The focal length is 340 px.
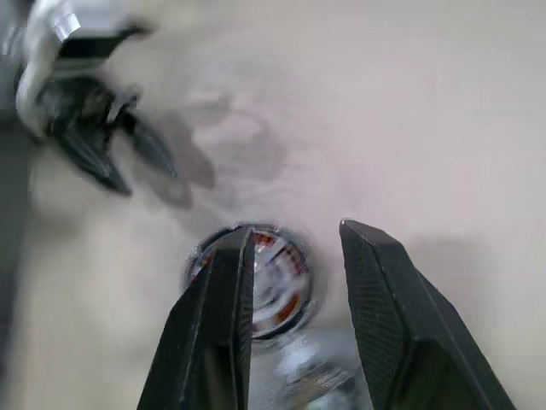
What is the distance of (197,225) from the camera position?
0.990 ft

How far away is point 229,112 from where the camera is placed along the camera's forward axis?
0.369m

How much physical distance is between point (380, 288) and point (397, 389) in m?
0.019

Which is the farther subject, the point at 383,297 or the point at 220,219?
the point at 220,219

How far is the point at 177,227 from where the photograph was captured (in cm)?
30.4

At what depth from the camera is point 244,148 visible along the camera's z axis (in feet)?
1.130

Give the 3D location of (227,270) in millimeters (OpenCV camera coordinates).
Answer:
(-9, 14, 74)

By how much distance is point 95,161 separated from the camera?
24.9 cm

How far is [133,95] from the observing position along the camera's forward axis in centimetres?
28.6

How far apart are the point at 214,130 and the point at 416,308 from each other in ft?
1.060

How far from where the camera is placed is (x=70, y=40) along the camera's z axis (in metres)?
0.202

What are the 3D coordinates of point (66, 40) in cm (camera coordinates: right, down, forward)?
(-12.2, -10.0, 20.1)

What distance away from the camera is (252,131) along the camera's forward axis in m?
0.355

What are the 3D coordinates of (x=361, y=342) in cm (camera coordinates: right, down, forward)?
(2.3, 3.3, 8.1)

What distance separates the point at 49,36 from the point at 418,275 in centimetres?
23.7

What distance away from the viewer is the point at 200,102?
1.243 feet

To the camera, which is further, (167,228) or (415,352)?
(167,228)

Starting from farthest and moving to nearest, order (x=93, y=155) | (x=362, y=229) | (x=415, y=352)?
(x=93, y=155) → (x=362, y=229) → (x=415, y=352)

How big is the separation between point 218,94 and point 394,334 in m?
0.362

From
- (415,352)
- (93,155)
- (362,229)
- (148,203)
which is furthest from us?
(148,203)

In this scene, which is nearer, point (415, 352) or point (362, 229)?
point (415, 352)

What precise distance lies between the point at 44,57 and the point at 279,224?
7.95 inches

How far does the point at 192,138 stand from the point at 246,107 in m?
0.069
